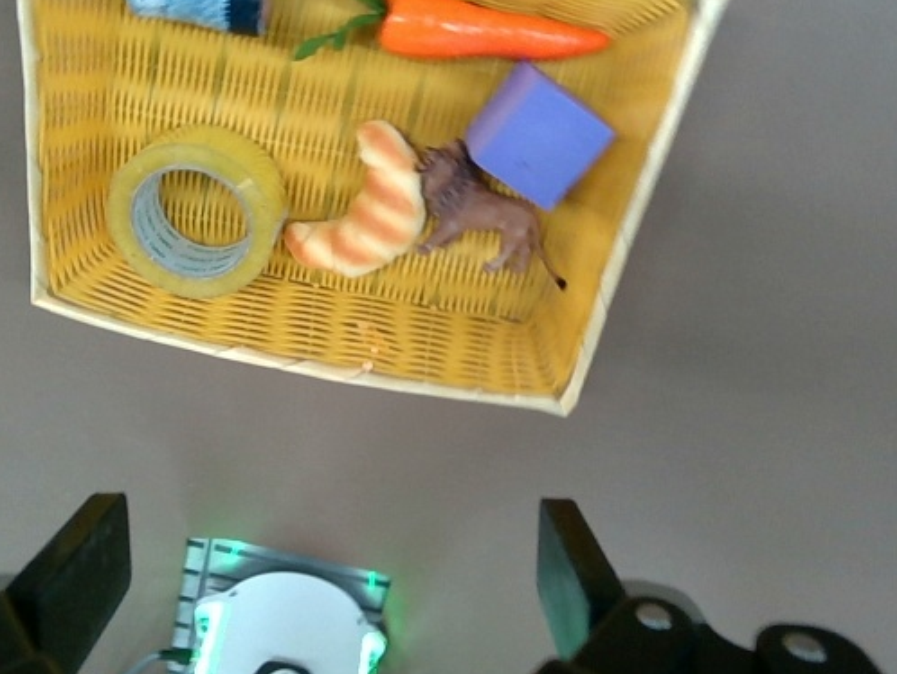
### If you stood behind the camera looking the way it points, which hand would be on the side of the tape: left or right?
left

### If a short strip of tape had to go all the way around its width, which is it less likely to reach around, the yellow basket at column 431, row 325 or the tape?
the yellow basket

### If you were aiming the camera, would you swing it right or left to put the tape dead centre?
left

